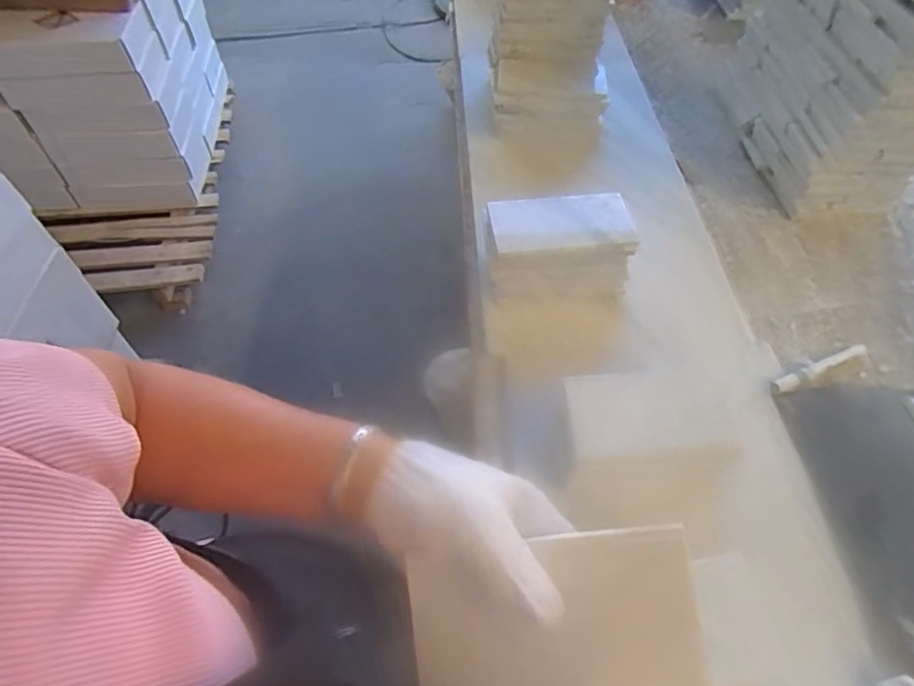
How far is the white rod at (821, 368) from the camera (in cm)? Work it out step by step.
Endpoints: (769, 384), (869, 358)
Physical span ≈ 11.2 cm
Apparent span = √((869 − 769)² + (384 − 358)²) = 103 px
Focal length ≈ 560 px
Distance from the camera = focal length × physical span ÷ apparent span = 560 × 11.2 ÷ 103 = 60.9 cm
